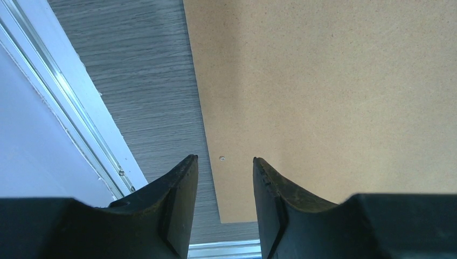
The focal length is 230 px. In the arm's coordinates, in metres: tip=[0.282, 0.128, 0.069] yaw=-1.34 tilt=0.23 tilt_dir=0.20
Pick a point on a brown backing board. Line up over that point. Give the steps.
Brown backing board: pixel (327, 74)
Spot straight below the gripper: (224, 114)
Offset right in the image: about 0.076 m
Offset up in the image: about 0.035 m
Image right, in the arm's axes = (cos(yaw), sin(yaw)) = (cos(-1.34), sin(-1.34)) = (0.229, -0.973)
Image up, in the arm's axes = (-sin(yaw), cos(yaw)) = (0.973, 0.229)
Move = offset right * image right + offset up * image up = 0.076 * (0.229, -0.973) + 0.035 * (0.973, 0.229) = (0.051, -0.066) m
New position = tip + move = (0.282, 0.128) + (0.051, -0.066) = (0.333, 0.062) m
Distance to move = sqrt(0.051^2 + (-0.066)^2) = 0.083 m
Lined up already (within 0.02 m)? 0.083 >= 0.02, so no
